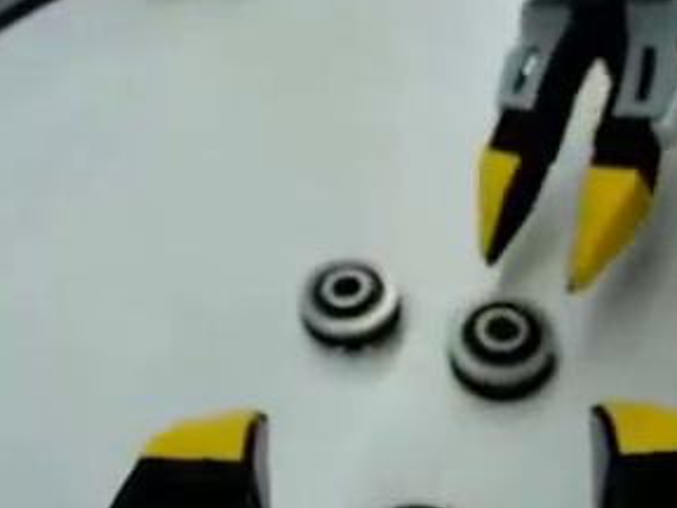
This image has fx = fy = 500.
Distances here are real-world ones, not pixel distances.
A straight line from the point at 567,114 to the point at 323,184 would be 14.2 cm long.
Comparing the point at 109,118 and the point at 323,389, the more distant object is the point at 109,118.
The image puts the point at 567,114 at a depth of 20.9 cm.
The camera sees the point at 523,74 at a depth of 20.2 cm.
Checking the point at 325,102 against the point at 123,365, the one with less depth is the point at 123,365.
